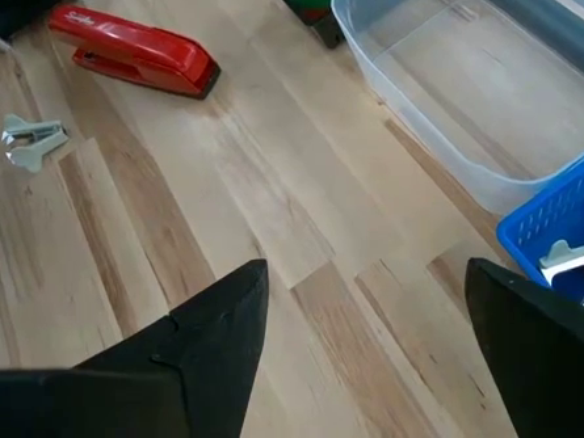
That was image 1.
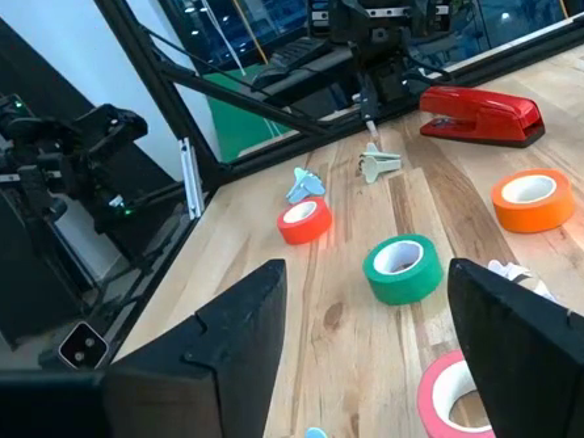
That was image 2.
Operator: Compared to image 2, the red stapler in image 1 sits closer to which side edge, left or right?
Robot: left
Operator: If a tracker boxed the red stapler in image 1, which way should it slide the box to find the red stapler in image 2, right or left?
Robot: right
